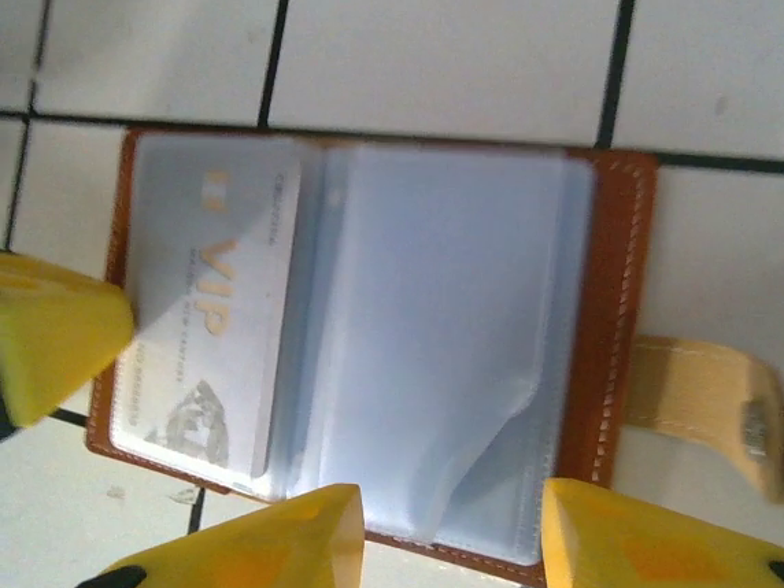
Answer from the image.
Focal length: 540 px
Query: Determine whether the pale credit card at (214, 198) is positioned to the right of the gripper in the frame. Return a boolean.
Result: False
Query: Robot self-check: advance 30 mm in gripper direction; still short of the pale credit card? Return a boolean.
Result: True
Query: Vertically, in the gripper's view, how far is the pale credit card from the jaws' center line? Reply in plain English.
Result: Jog 34 mm up.
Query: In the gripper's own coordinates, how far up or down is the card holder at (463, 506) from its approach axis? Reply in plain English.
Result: Move the gripper 29 mm down.
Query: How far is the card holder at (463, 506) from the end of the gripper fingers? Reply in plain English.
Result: Roughly 41 mm.
